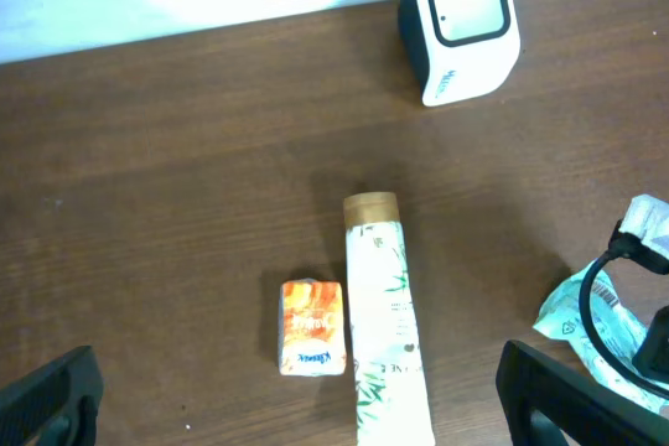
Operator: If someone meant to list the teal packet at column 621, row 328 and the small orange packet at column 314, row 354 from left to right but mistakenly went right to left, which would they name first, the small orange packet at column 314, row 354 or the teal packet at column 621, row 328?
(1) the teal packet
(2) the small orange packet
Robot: 1
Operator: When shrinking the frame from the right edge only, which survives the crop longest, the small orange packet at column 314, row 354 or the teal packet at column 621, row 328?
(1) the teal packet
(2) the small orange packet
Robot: 2
